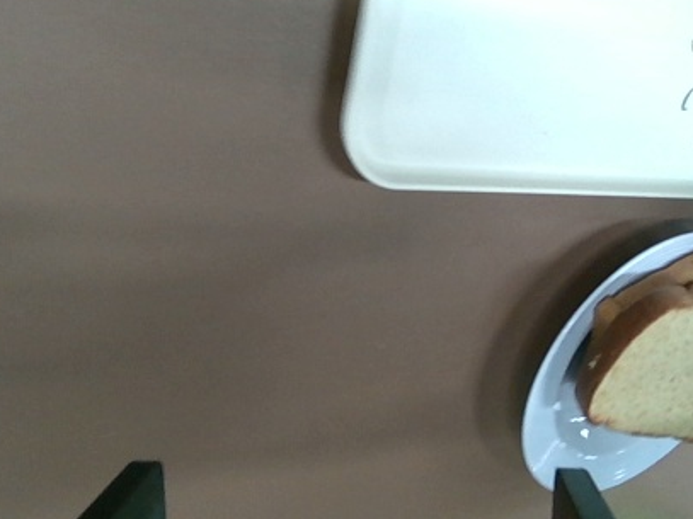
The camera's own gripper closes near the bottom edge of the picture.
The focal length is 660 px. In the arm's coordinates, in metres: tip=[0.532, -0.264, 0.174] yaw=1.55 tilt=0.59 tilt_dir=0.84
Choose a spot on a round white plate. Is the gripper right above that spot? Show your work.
Round white plate: at (561, 438)
Spot straight below the gripper: (206, 240)
Error right in the picture ≈ 0.220 m
Error up in the picture ≈ -0.201 m
Picture right, in the arm's axes = (cos(yaw), sin(yaw)) = (cos(1.55), sin(1.55)) = (0.021, 1.000)
Picture up, in the arm's axes = (-sin(yaw), cos(yaw)) = (-1.000, 0.021)
Move = error right · picture right + error up · picture up = 0.220 · (0.021, 1.000) + (-0.201) · (-1.000, 0.021) = (0.206, 0.216) m
Goal = tip + move = (0.532, -0.264) + (0.206, 0.216) = (0.738, -0.048) m
Length of the move = √(0.206² + 0.216²) = 0.298 m
Lined up (within 0.02 m)? 0.298 ≥ 0.02, so no
